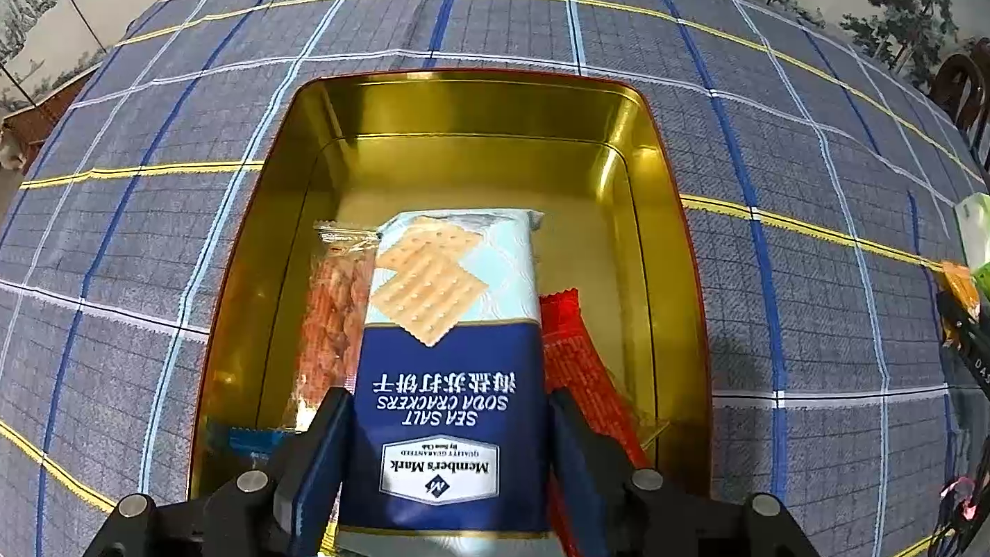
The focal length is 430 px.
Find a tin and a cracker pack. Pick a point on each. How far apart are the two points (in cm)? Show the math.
Tin: pixel (681, 261), depth ≈ 14.9 cm
Cracker pack: pixel (452, 372), depth ≈ 10.4 cm
Offset across the image ≈ 9.5 cm
Depth offset = 14.9 − 10.4 = 4.5 cm
Distance = √(offset across the image² + depth offset²) = √(9.5² + 4.5²) = 10.5 cm
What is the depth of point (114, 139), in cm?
27.1
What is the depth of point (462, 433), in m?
0.094
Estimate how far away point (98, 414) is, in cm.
17.6
